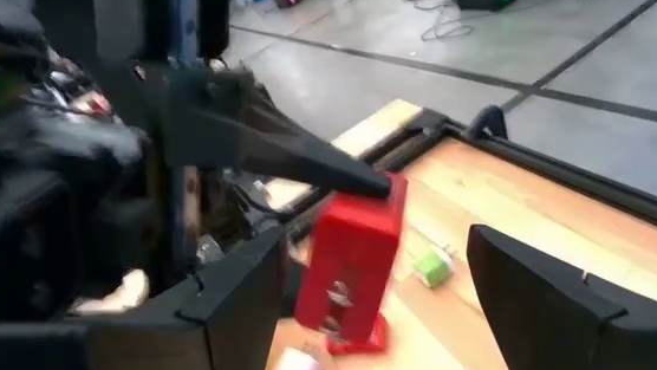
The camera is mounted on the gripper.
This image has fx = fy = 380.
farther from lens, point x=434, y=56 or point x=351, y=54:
point x=351, y=54
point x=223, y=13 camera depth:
0.5 ft
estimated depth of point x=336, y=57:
12.0 ft
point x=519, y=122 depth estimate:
6.2 ft
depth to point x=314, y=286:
0.4 ft
